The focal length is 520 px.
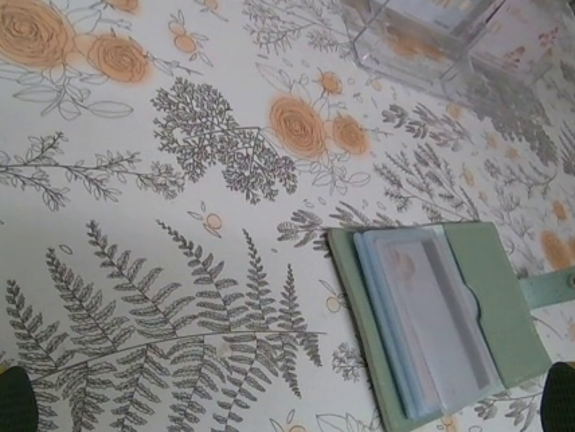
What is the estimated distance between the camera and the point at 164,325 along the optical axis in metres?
0.206

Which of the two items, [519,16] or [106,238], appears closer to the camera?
[106,238]

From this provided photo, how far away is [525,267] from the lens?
0.392 m

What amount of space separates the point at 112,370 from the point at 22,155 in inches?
3.49

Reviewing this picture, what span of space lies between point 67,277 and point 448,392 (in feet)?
0.633

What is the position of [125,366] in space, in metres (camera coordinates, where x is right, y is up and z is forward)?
(-0.059, -0.055, 0.191)

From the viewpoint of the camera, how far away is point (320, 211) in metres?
0.285

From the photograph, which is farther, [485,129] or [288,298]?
[485,129]

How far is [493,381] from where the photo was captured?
0.988 ft

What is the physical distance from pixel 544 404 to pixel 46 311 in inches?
6.16

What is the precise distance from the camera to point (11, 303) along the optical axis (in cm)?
17.7

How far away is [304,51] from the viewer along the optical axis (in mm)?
336

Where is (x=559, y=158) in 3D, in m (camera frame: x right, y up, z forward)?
(0.270, 0.058, 0.520)

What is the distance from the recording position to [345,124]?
13.01 inches

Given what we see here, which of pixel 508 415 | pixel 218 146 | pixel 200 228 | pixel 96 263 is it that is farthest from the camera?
pixel 508 415

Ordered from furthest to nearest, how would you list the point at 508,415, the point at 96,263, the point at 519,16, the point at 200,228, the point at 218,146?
the point at 519,16, the point at 508,415, the point at 218,146, the point at 200,228, the point at 96,263

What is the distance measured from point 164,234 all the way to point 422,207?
18.6 centimetres

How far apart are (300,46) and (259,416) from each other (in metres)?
0.227

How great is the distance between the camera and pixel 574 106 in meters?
0.614

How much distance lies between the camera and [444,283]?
0.306 metres

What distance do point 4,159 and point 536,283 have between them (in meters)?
0.334

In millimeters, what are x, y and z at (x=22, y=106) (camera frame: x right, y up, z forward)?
(-107, 44, 206)

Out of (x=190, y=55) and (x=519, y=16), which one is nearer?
(x=190, y=55)
